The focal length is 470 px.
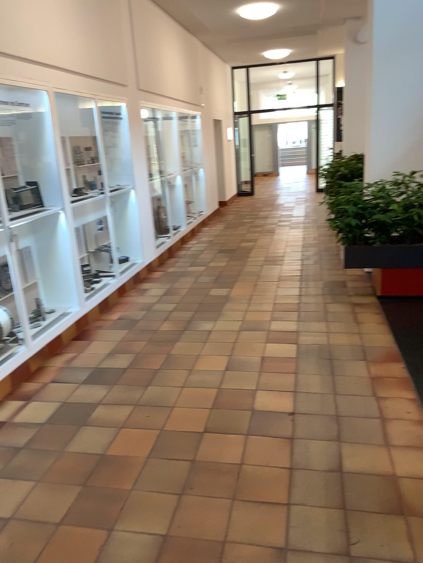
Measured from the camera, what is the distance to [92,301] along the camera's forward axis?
477cm

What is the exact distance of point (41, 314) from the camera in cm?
414

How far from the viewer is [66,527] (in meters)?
2.09

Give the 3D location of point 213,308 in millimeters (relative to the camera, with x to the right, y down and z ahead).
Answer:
(32, 327, 4699)

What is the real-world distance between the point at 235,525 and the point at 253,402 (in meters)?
1.00

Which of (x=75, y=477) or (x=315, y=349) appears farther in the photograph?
(x=315, y=349)

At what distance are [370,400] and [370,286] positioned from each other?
7.27 feet

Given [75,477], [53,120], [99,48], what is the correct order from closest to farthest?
[75,477], [53,120], [99,48]

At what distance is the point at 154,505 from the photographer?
7.17ft

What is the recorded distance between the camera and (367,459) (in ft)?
7.82

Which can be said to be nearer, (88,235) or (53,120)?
(53,120)

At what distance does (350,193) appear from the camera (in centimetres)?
465

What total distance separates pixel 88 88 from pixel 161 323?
7.70ft

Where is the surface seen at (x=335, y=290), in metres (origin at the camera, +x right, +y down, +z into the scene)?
(1.29, 0.16, 4.87)

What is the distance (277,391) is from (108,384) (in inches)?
47.0

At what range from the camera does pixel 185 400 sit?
3062 millimetres

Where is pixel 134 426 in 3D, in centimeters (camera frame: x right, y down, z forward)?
(-46, 91, 281)

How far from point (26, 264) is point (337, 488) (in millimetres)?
3152

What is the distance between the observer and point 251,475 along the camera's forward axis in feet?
7.66

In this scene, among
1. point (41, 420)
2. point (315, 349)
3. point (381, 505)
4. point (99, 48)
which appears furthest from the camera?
point (99, 48)

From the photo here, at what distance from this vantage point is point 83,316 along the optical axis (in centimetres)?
461

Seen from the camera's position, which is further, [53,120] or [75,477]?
[53,120]

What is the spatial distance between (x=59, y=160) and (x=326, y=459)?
10.8 ft
